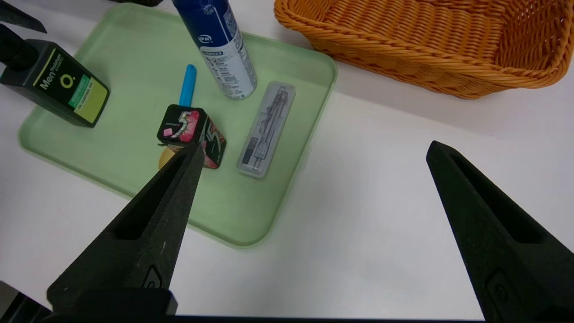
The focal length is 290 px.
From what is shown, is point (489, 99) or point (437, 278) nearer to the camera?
point (437, 278)

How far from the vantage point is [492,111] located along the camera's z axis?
1.128ft

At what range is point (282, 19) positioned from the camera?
1.036 ft

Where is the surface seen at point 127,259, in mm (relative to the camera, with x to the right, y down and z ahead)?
(-37, 22, 66)

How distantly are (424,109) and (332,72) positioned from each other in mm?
124

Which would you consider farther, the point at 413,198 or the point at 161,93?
the point at 161,93

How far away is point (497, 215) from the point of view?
8.1 centimetres

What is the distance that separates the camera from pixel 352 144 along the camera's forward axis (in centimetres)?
34.8

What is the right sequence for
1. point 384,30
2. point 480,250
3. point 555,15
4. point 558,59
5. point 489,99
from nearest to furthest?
point 480,250
point 558,59
point 555,15
point 489,99
point 384,30

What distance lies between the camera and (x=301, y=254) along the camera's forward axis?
312 millimetres

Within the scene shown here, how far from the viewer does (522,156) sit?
323mm

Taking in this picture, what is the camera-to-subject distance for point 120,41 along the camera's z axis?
0.442 meters

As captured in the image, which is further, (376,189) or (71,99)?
(71,99)

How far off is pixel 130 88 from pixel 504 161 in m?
0.486

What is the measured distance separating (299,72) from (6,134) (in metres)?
0.423

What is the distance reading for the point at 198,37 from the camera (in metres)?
0.278

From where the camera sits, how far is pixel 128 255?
67 mm

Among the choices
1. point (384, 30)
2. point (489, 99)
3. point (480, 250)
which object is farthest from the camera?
point (384, 30)

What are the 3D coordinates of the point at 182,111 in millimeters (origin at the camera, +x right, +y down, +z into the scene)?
(-108, -52, 293)

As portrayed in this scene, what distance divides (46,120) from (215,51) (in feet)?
0.971

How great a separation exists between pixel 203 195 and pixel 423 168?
257mm

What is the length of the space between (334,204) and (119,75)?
35.9 centimetres

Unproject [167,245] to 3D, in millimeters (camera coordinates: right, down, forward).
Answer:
(-35, 23, 82)
